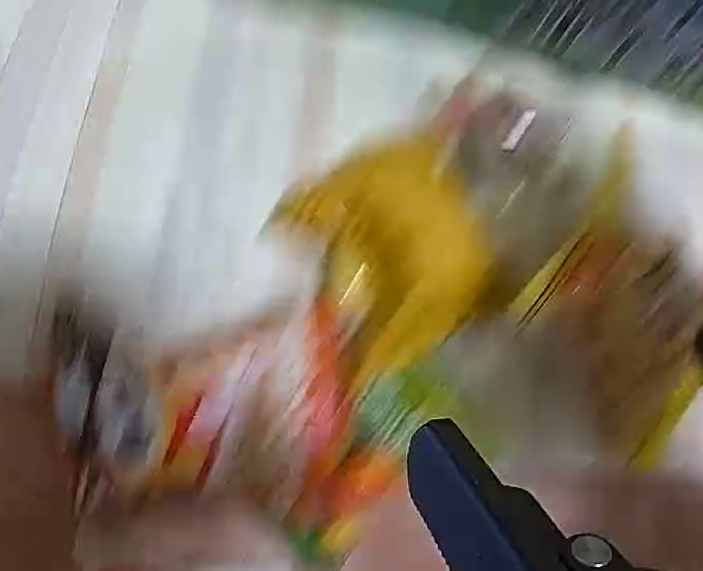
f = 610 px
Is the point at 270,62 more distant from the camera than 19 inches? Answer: No.
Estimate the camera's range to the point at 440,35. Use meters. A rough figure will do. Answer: That's 0.26 meters.
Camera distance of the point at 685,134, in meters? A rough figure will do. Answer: I'd estimate 0.29 meters.
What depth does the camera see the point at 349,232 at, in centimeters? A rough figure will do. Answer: About 23 centimeters.
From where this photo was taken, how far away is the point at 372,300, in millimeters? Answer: Close to 226 millimeters.
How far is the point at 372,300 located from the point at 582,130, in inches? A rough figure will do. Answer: About 5 inches, straight-line.
